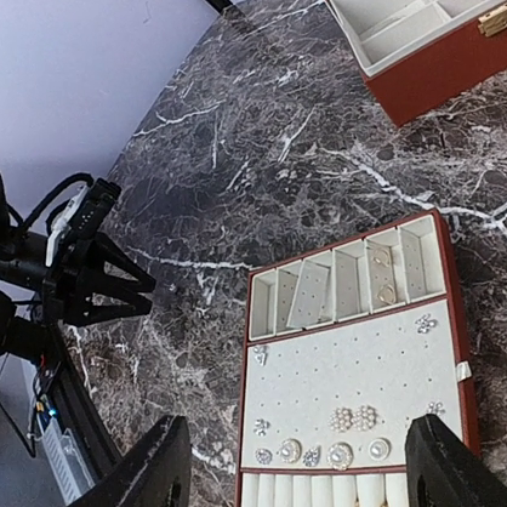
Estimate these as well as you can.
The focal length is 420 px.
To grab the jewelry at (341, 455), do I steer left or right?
right
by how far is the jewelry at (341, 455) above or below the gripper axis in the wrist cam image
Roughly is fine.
down: 12 centimeters
